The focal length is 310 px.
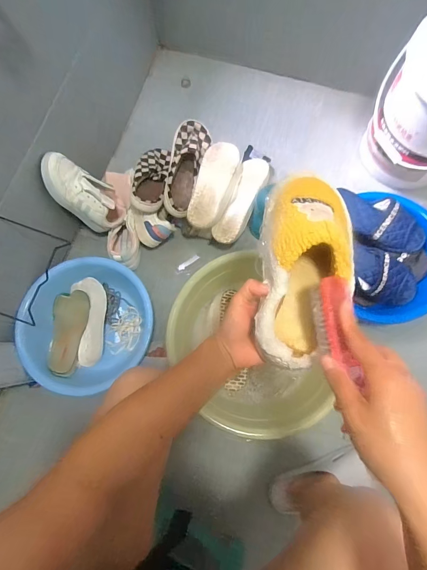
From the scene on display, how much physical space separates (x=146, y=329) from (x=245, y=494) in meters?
0.466

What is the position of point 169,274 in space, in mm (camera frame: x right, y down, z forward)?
(-130, -30, 905)

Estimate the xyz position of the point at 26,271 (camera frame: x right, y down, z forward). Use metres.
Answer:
(-0.452, -0.033, 0.740)

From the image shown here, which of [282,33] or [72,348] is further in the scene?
[282,33]

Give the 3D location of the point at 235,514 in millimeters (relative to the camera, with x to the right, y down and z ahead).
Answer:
(53, 544, 741)

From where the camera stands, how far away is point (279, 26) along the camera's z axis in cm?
101.5

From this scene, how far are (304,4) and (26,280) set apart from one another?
116.9cm

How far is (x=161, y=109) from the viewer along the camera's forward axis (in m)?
1.003

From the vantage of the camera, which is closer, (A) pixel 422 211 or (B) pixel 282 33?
(A) pixel 422 211

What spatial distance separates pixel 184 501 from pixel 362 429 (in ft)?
2.149

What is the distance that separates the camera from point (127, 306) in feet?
2.782

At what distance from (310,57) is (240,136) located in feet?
1.368

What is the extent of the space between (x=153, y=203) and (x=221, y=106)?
450mm

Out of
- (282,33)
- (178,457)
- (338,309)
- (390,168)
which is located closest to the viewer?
(338,309)

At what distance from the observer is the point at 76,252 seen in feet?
2.970

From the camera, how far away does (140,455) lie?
31.3cm

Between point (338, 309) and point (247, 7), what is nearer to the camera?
point (338, 309)

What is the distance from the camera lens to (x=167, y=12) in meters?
0.908

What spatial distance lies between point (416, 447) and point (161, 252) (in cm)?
75.0

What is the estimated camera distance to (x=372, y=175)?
0.921 meters

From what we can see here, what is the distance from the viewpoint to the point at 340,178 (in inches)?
36.78

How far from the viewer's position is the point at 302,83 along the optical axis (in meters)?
1.010

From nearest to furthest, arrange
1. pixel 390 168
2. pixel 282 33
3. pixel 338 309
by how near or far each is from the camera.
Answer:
pixel 338 309, pixel 390 168, pixel 282 33
